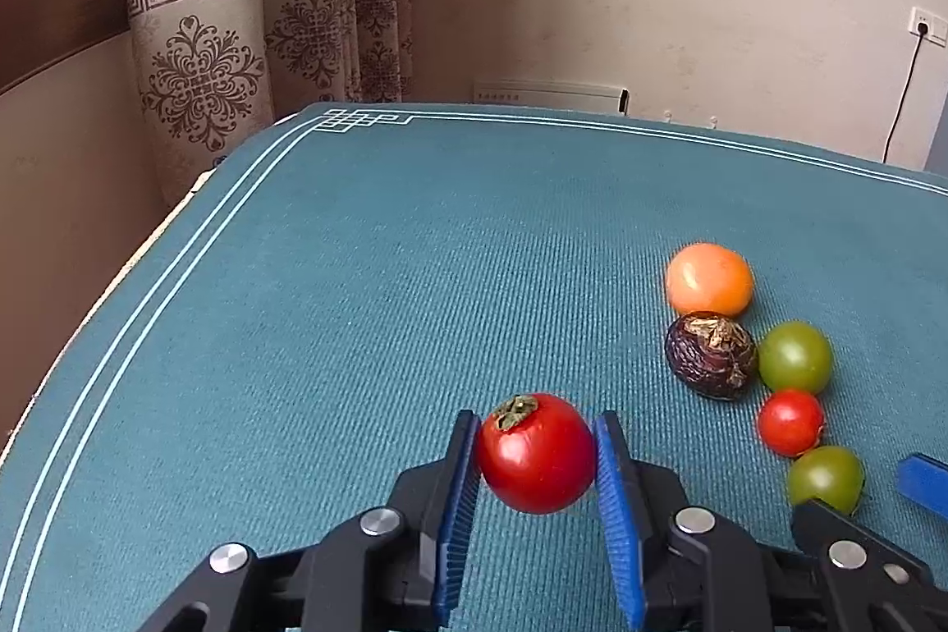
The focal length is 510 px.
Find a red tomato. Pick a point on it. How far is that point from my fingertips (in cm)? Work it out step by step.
Where the fingertips would meet: at (532, 434), depth ≈ 13.1 cm
Red tomato: at (537, 453), depth ≈ 10.7 cm
Ahead = object depth - fingertip depth = 10.7 - 13.1 = -2.4 cm
Right of the fingertips ≈ 0.1 cm
Down from the fingertips ≈ -0.2 cm
Total distance = √(ahead² + right² + down²) = √((-2.4)² + 0.1² + (-0.2)²) = 2.4 cm
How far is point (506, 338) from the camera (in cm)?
21.5
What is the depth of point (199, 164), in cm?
44.2
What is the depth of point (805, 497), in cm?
15.1
